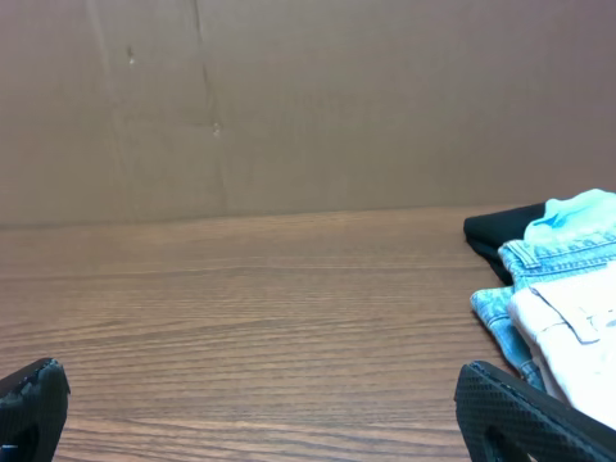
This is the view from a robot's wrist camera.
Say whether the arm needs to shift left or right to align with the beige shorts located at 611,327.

Right.

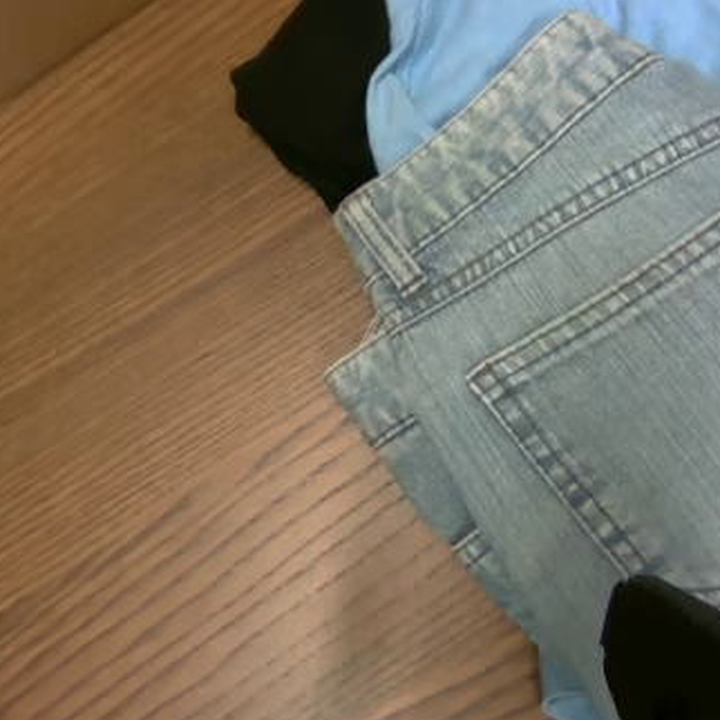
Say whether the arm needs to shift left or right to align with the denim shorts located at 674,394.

Right.

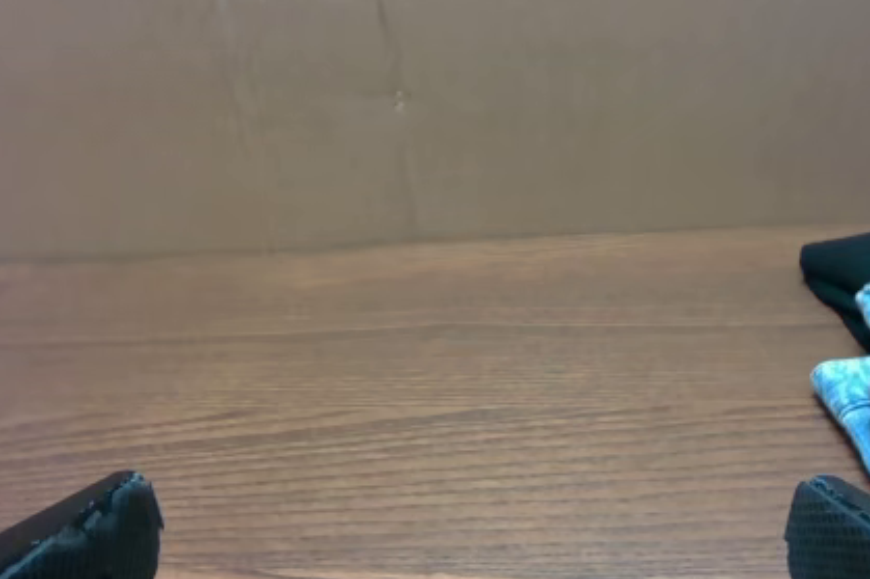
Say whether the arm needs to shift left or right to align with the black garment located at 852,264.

Right.

